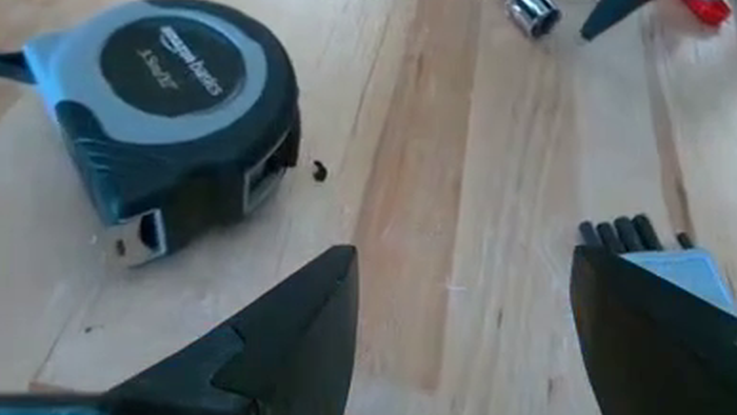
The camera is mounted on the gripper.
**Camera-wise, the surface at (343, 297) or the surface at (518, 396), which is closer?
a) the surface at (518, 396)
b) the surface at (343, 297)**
b)

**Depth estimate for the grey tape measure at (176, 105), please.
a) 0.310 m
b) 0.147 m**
b)

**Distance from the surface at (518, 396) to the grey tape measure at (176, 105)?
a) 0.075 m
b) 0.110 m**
b)

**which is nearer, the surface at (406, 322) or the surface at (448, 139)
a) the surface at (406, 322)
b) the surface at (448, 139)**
a)

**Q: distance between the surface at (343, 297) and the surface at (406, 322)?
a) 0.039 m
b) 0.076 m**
b)

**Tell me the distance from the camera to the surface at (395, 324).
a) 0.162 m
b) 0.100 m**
a)

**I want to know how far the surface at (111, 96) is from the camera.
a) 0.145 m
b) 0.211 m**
a)

